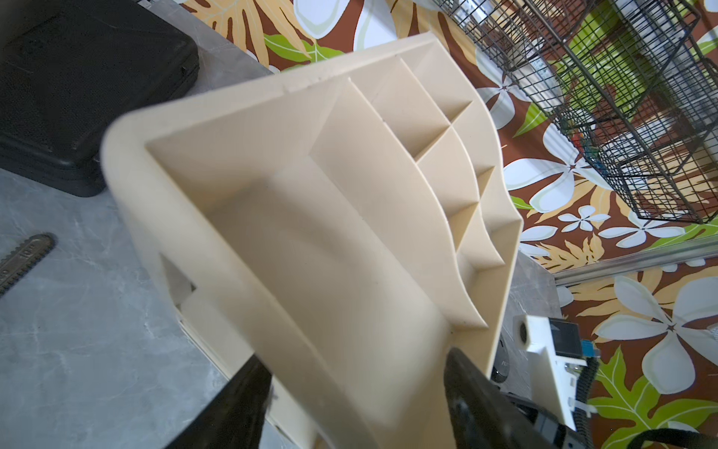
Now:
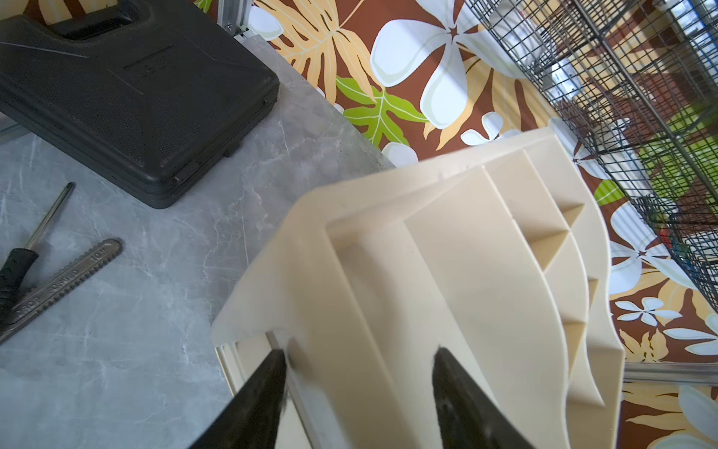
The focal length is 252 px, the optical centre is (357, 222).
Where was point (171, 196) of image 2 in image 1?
[96, 180]
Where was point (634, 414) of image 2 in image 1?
[582, 308]
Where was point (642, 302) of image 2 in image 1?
[578, 212]
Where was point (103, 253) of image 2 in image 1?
[33, 249]
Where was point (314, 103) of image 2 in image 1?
[246, 67]
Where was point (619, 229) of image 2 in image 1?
[551, 148]
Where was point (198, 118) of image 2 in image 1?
[107, 93]
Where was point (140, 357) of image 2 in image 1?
[101, 341]
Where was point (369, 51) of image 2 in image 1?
[291, 1]
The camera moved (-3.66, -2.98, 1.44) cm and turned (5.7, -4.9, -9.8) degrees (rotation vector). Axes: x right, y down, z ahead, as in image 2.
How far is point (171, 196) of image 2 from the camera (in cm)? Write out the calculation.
Match in image 1: (96, 180)
Lens distortion: small
Corrected for the turn = (96, 180) rotated by (-5.7, 4.9, 9.8) degrees = (149, 170)
Shift in y = 170 - 196 = -26 px
Pixels from centre = 170 - 222 = -52 px
Depth = (focal length · move down - pixels from centre · move ahead) / shift = (252 · (-2.98) - (-52) · 1.44) / (-26) = (-750.96 - (-74.88)) / (-26) = -676.08 / (-26) = 26.0 cm
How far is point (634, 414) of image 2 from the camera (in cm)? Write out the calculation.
Match in image 1: (582, 308)
Lens distortion: small, but non-square pixels can throw off triangulation
Estimated depth ≈ 62.8 cm
